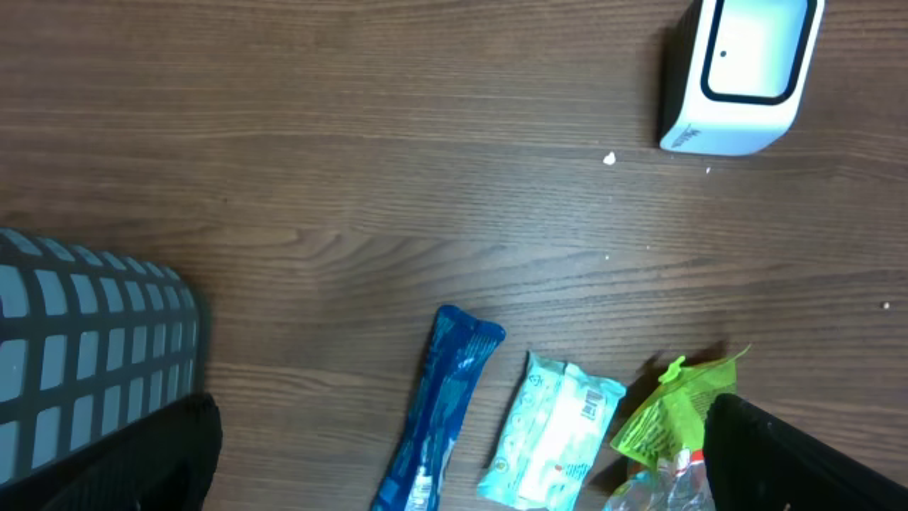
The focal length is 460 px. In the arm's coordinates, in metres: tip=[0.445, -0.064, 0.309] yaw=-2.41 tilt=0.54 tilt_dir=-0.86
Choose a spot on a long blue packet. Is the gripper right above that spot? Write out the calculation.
Long blue packet: at (468, 338)
Where the gripper would land: (449, 327)
Error right in the image ≈ 0.015 m
Error up in the image ≈ -0.008 m
Image right, in the arm's axes = (cos(yaw), sin(yaw)) = (cos(-2.41), sin(-2.41)) = (-0.744, -0.668)
Image up, in the arm's axes = (-sin(yaw), cos(yaw)) = (0.668, -0.744)
Move = error right * image right + error up * image up = 0.015 * (-0.744, -0.668) + (-0.008) * (0.668, -0.744) = (-0.017, -0.004) m
Goal = tip + move = (0.445, -0.064) + (-0.017, -0.004) = (0.428, -0.068) m
Length of the move = sqrt((-0.017)^2 + (-0.004)^2) = 0.017 m
Lined up (within 0.02 m)? 0.017 < 0.02, so yes
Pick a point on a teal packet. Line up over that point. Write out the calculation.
Teal packet: at (565, 403)
Where the gripper would land: (449, 327)
Error right in the image ≈ 0.095 m
Error up in the image ≈ -0.061 m
Image right, in the arm's axes = (cos(yaw), sin(yaw)) = (cos(-2.41), sin(-2.41)) = (-0.744, -0.668)
Image up, in the arm's axes = (-sin(yaw), cos(yaw)) = (0.668, -0.744)
Move = error right * image right + error up * image up = 0.095 * (-0.744, -0.668) + (-0.061) * (0.668, -0.744) = (-0.111, -0.018) m
Goal = tip + move = (0.445, -0.064) + (-0.111, -0.018) = (0.334, -0.082) m
Length of the move = sqrt((-0.111)^2 + (-0.018)^2) = 0.112 m
Lined up to begin with (within 0.02 m)? 0.112 >= 0.02, so no
